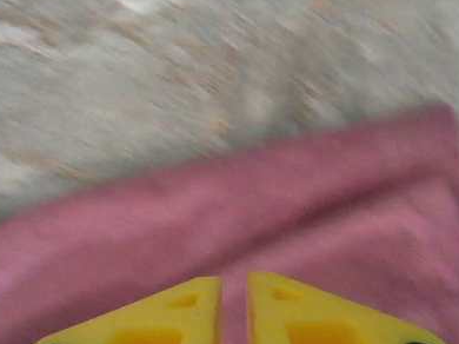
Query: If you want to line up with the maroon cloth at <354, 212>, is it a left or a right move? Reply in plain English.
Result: With the gripper as reference, the maroon cloth at <354, 212> sits to the right.
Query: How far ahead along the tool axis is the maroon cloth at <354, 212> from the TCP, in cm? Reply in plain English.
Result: The along-axis distance from the fingertips to the maroon cloth at <354, 212> works out to 4.6 cm.
